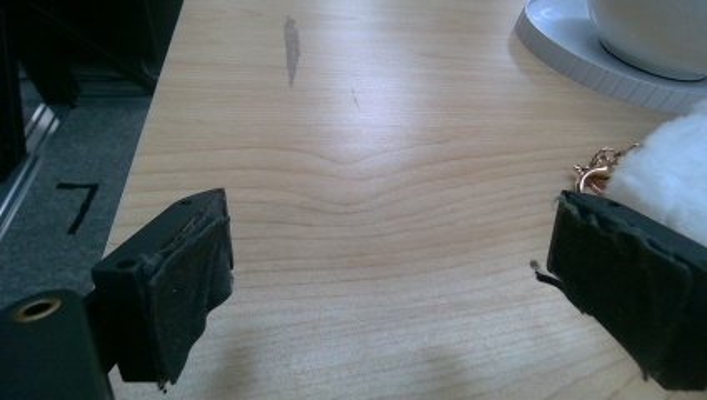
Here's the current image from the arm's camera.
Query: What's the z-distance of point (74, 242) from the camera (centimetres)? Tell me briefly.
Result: From the viewpoint of this photo, point (74, 242) is 97.1 cm away.
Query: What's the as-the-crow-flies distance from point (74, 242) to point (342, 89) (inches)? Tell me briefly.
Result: The direct distance between point (74, 242) and point (342, 89) works out to 42.7 in.
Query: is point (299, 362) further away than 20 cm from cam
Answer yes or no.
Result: No.
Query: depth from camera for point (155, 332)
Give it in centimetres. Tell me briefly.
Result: The range from the camera to point (155, 332) is 6.2 cm.
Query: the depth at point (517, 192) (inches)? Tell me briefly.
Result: From the lens, point (517, 192) is about 6.7 in away.
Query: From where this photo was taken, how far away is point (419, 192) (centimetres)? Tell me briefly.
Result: The camera sees point (419, 192) at a depth of 16.3 cm.
